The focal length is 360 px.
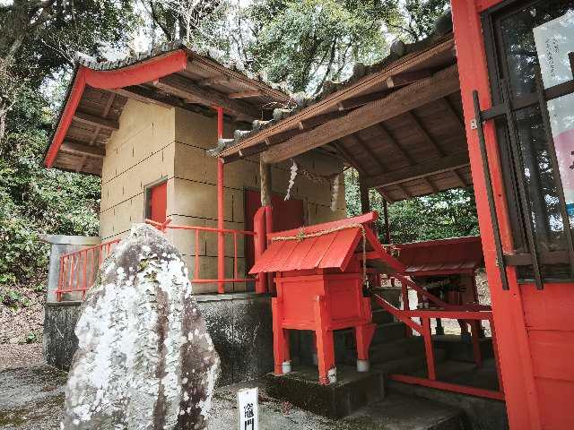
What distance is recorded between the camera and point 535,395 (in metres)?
2.46

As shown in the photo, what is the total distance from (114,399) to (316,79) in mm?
19514

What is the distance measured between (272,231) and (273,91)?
248 cm

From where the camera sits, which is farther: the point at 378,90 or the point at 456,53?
the point at 378,90

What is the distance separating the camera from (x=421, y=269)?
20.4 feet

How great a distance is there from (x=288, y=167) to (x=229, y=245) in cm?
243

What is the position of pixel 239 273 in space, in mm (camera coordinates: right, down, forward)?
(-958, 1172, 7168)

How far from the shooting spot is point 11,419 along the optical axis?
172 inches

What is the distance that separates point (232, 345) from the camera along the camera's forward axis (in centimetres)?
539

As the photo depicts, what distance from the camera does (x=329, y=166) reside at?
868 cm

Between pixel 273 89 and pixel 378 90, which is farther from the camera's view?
pixel 273 89

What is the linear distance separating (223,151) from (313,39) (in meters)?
13.6

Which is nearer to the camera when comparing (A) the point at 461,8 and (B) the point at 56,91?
(A) the point at 461,8

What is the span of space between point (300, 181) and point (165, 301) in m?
6.40

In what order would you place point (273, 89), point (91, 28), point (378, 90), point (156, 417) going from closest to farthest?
point (156, 417)
point (378, 90)
point (273, 89)
point (91, 28)

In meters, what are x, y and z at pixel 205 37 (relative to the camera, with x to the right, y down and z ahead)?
(-4.21, -9.22, 18.61)

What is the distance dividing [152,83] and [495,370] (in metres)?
7.06

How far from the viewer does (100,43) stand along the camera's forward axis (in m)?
16.8

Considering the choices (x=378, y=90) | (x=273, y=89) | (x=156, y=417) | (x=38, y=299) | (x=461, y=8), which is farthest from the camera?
(x=38, y=299)

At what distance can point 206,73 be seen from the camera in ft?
19.2

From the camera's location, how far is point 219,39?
18672 mm

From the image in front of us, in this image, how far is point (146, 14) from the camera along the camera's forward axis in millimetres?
18875

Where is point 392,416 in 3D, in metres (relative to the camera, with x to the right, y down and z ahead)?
(1.17, 2.23, 3.98)
